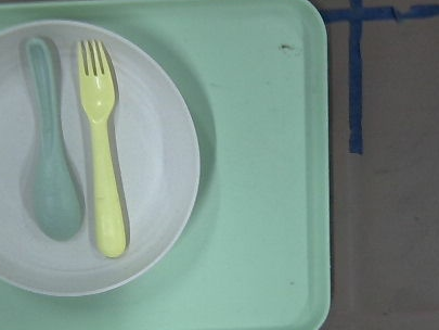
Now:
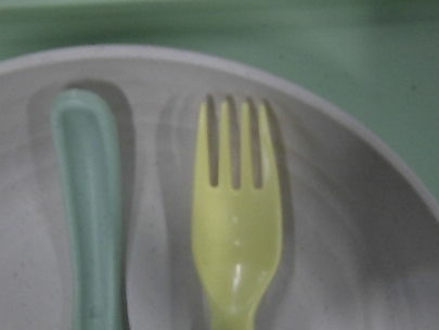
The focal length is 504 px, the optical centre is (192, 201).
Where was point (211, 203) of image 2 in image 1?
[86, 81]
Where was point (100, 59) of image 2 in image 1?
[40, 26]
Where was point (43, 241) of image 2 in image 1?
[28, 104]
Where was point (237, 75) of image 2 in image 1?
[94, 30]
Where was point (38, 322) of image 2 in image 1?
[28, 140]
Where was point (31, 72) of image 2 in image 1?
[17, 33]
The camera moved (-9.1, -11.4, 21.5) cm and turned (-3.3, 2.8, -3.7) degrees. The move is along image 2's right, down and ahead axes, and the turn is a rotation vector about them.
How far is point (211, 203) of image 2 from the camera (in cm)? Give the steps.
Same point in image 1: (86, 81)
Lens distortion: small
With the camera's turn undone = (86, 81) rotated by (3.3, -2.8, 3.7) degrees = (67, 41)
Shift in y = 41 − 203 = -162 px
Pixels from centre = 41 − 201 = -160 px
Depth = (focal length × move down − pixels from centre × move ahead) ÷ shift = (504 × (-11.4) − (-160) × 21.5) ÷ (-162) = (-5745.6 − (-3440)) ÷ (-162) = -2305.6 ÷ (-162) = 14.2 cm
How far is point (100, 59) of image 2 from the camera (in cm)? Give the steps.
Same point in image 1: (40, 26)
Lens distortion: small
With the camera's turn undone = (40, 26) rotated by (3.3, -2.8, 3.7) degrees = (22, -21)
Shift in y = -21 − 59 = -80 px
Pixels from centre = -21 − 201 = -222 px
Depth = (focal length × move down − pixels from centre × move ahead) ÷ shift = (504 × (-11.4) − (-222) × 21.5) ÷ (-80) = (-5745.6 − (-4773)) ÷ (-80) = -972.6 ÷ (-80) = 12.2 cm
